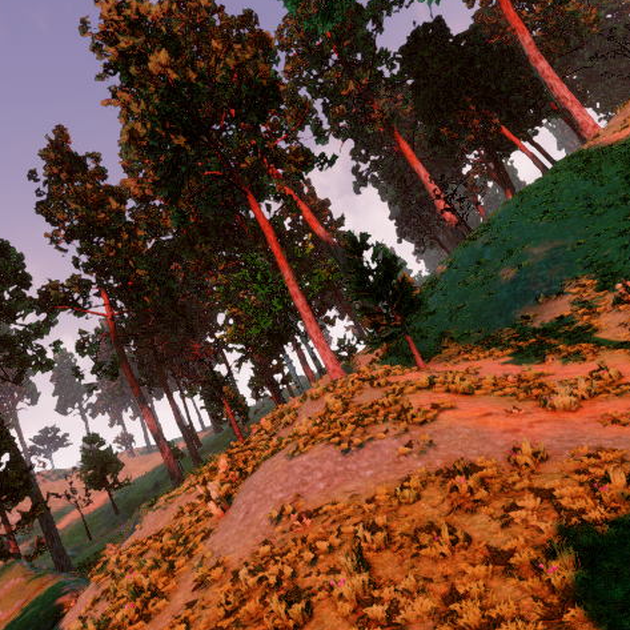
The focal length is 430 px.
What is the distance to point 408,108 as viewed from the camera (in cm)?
6657

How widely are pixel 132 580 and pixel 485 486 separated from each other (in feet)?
25.2

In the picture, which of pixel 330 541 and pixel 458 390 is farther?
pixel 458 390

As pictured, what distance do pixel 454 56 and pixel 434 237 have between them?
1112 inches

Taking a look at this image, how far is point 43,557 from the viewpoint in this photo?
1546 inches

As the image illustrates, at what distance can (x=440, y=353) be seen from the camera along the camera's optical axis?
18.7 metres

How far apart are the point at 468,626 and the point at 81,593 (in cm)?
1454

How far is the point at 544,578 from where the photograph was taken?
14.4ft

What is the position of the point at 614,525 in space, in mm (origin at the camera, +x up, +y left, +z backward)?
(-2272, -3198, -4703)

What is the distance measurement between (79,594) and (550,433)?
1508 cm

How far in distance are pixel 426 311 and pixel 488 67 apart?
36588 mm

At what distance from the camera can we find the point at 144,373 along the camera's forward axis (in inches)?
1908

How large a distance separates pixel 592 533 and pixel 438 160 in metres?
73.0

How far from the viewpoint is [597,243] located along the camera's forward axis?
18624mm

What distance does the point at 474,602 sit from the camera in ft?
14.5

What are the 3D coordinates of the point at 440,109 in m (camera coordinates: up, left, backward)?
(19.55, -11.83, -42.70)

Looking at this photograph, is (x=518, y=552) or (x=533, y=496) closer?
(x=518, y=552)

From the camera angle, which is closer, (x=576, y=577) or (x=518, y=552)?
(x=576, y=577)

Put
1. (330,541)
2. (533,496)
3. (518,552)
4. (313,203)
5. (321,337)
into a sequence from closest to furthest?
(518,552) < (533,496) < (330,541) < (321,337) < (313,203)

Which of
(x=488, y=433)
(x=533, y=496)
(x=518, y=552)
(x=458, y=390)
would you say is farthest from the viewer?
(x=458, y=390)

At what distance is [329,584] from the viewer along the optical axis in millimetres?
5291

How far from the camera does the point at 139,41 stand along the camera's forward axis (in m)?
18.8

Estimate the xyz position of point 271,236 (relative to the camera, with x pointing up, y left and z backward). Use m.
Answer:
(3.71, 2.17, -20.49)
